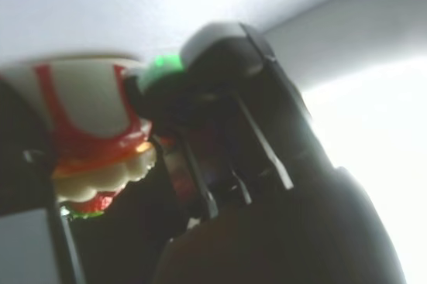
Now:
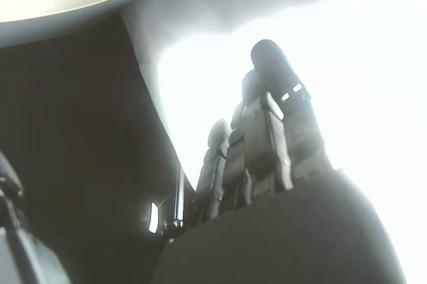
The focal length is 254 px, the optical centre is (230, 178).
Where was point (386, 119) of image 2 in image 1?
[388, 185]
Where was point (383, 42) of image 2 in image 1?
[374, 119]
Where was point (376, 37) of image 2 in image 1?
[366, 114]
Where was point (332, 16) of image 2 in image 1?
[324, 99]
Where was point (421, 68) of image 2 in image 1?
[412, 139]
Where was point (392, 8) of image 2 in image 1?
[377, 91]
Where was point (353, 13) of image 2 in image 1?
[343, 96]
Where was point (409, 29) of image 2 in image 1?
[395, 107]
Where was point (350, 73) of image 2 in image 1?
[347, 144]
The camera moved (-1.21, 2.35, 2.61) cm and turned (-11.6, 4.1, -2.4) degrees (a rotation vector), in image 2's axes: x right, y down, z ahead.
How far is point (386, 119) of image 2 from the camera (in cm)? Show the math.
Same point in image 1: (388, 185)
Lens distortion: small
With the camera's turn undone = (388, 185) rotated by (11.6, -4.1, 2.4) degrees = (366, 140)
Shift in y = 140 - 119 = 21 px
Pixels from centre = 140 - 178 = -38 px
Depth = (focal length × move down - pixels from centre × move ahead) / shift = (254 × 2.35 - (-38) × 2.61) / 21 = (596.9 - (-99.18)) / 21 = 696.08 / 21 = 33.1 cm
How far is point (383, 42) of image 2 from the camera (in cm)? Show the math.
Same point in image 1: (374, 119)
Lens distortion: small
With the camera's turn undone = (374, 119) rotated by (11.6, -4.1, 2.4) degrees = (363, 71)
Shift in y = 71 - 42 = 29 px
Pixels from centre = 71 - 178 = -107 px
Depth = (focal length × move down - pixels from centre × move ahead) / shift = (254 × 2.35 - (-107) × 2.61) / 29 = (596.9 - (-279.27)) / 29 = 876.17 / 29 = 30.2 cm
